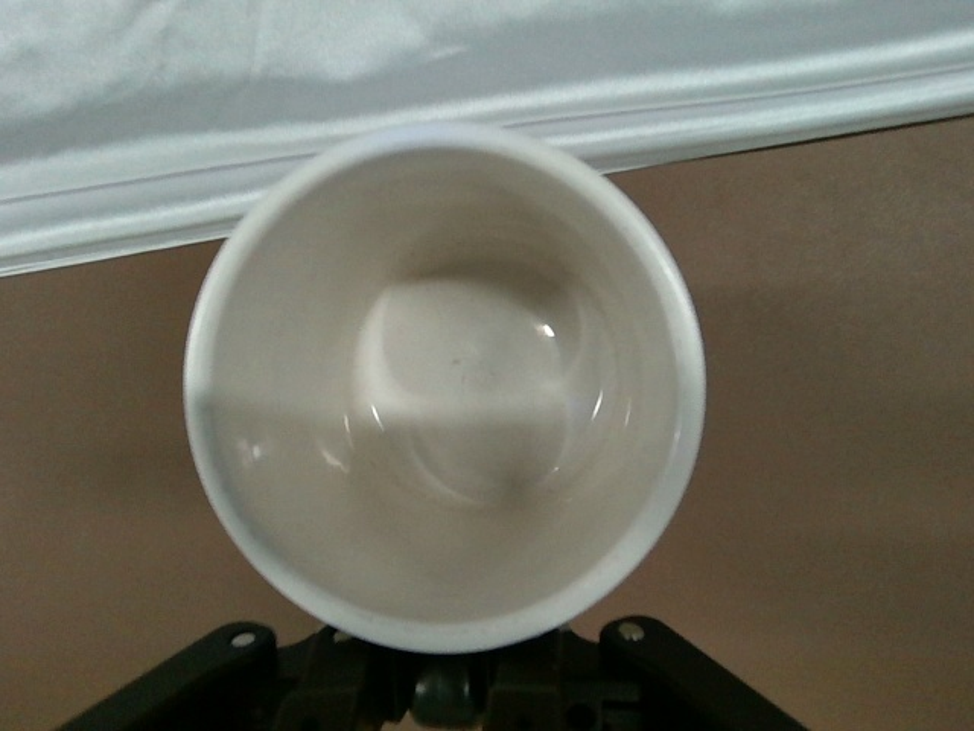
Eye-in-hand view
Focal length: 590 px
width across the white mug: 9.9 cm.
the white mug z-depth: 18.7 cm.
